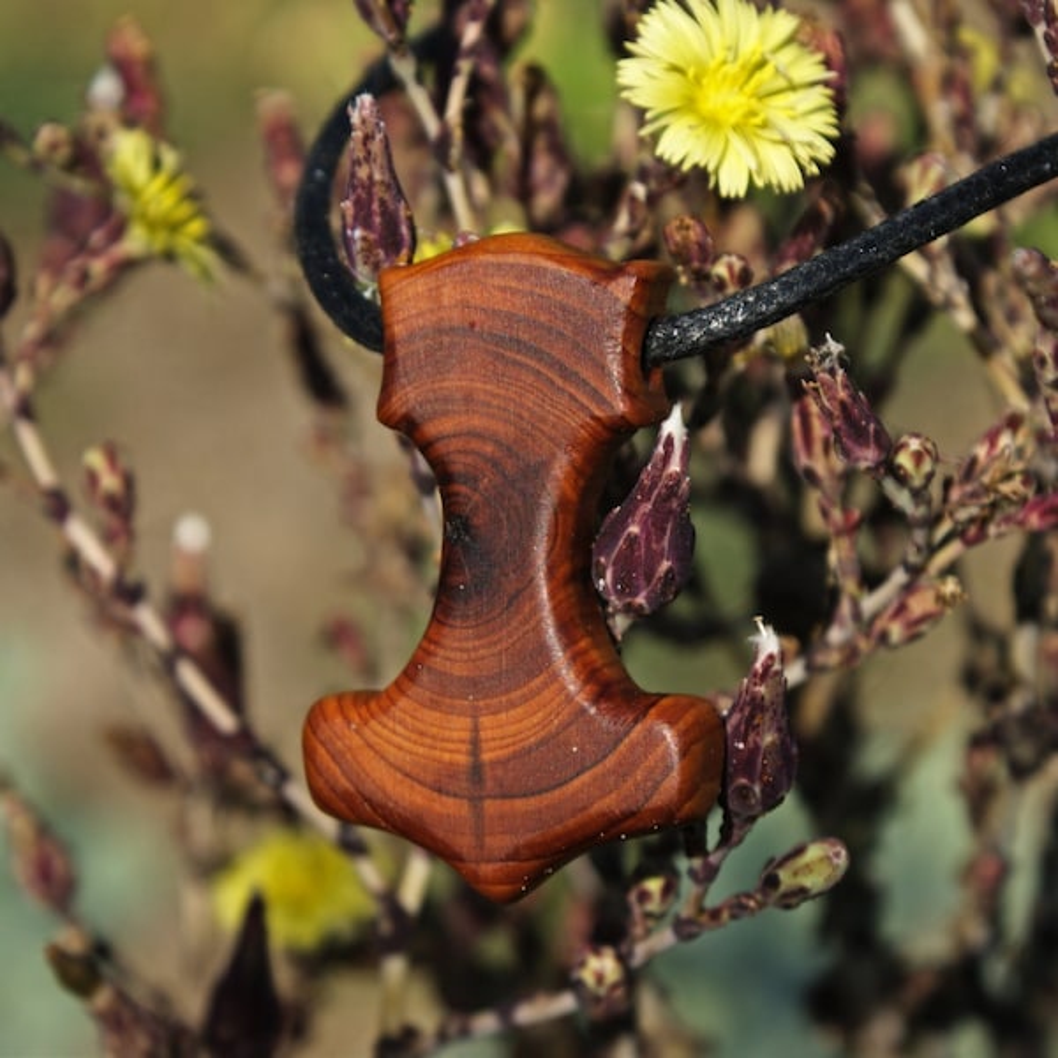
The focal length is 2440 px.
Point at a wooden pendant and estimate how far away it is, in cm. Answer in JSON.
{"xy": [517, 579], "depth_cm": 16.2}
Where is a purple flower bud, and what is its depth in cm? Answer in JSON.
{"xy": [649, 533], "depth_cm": 16.3}
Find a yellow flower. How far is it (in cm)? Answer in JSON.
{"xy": [295, 889], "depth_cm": 25.0}
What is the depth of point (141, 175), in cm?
19.9
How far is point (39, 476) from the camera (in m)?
0.205
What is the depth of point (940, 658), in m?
0.334
